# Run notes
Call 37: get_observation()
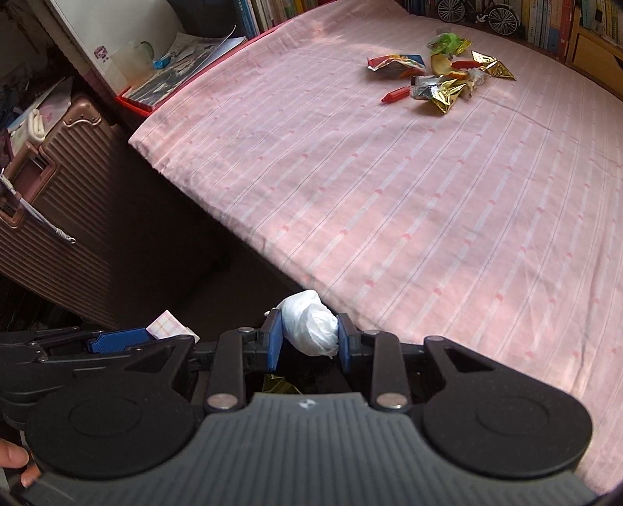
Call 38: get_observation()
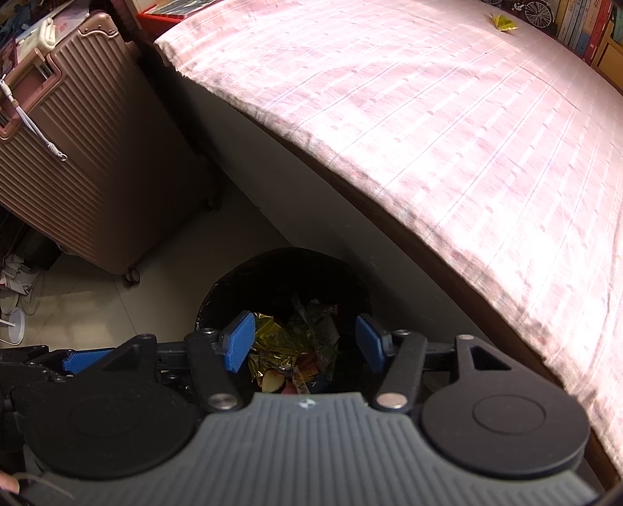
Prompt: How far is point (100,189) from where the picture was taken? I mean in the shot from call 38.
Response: 60.6 cm

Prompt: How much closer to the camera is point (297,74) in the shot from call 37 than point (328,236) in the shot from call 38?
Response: 12.1 cm

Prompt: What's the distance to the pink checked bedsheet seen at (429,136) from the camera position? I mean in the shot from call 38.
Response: 20.8 cm

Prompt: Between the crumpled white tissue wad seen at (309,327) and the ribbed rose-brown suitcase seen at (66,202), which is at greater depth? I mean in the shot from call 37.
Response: The ribbed rose-brown suitcase

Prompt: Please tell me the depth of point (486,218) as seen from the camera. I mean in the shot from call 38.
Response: 17.7 cm

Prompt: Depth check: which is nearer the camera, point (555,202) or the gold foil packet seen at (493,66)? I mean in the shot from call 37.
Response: Point (555,202)

